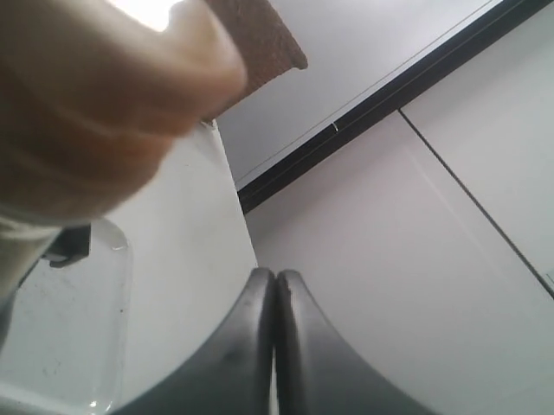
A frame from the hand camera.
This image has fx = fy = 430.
Prompt: Work out how far left or right the white tray at (62,350) is from the claw.
Response: 14.6cm left

Prompt: Depth of the white tray at (62,350) from the viewer?
Response: about 30.0cm

